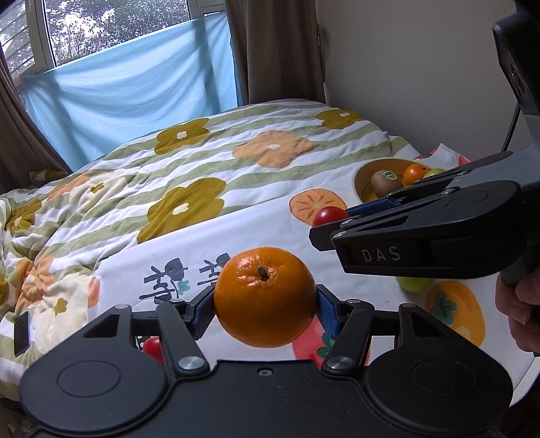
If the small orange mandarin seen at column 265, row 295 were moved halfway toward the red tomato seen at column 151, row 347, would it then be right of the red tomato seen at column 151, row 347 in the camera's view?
Yes.
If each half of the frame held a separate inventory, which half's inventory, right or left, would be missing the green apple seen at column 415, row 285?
Left.
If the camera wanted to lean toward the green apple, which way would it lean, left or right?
Right.
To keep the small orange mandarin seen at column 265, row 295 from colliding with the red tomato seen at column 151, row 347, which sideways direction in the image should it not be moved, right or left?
Left.
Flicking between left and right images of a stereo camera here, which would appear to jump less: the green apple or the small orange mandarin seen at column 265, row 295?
The green apple.
